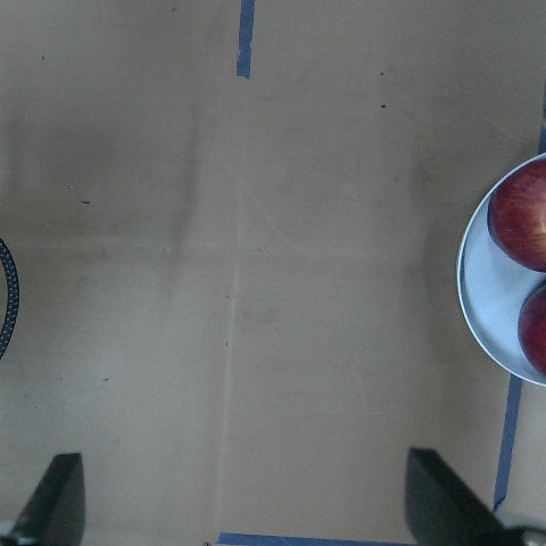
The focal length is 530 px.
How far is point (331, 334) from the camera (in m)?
0.414
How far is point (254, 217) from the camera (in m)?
0.404
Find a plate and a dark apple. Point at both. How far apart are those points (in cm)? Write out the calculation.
Plate: at (494, 284), depth ≈ 39.9 cm
Dark apple: at (527, 201), depth ≈ 34.0 cm
Difference in the image plane ≈ 5.6 cm
Depth difference = 39.9 - 34.0 = 5.9 cm
Total distance = √(difference in the image plane² + depth difference²) = √(5.6² + 5.9²) = 8.1 cm
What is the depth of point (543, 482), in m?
0.426
